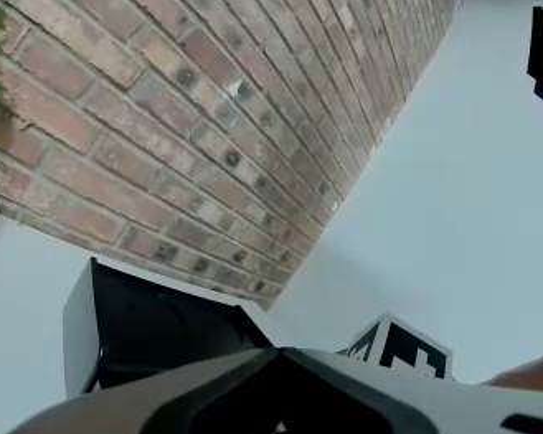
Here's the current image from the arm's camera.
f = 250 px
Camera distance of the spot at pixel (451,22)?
880 mm
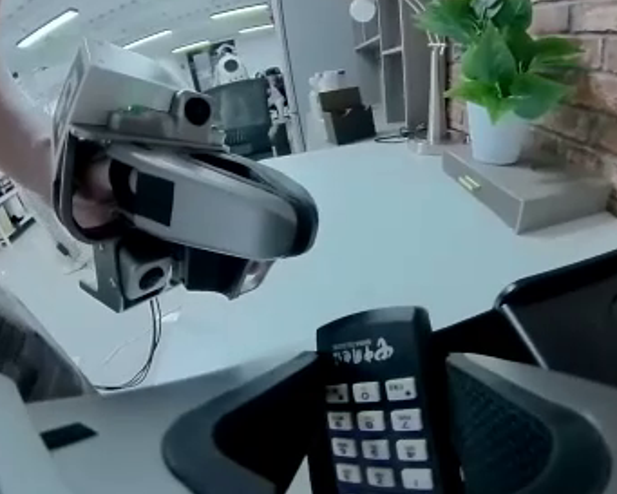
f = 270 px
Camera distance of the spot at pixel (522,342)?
119 mm
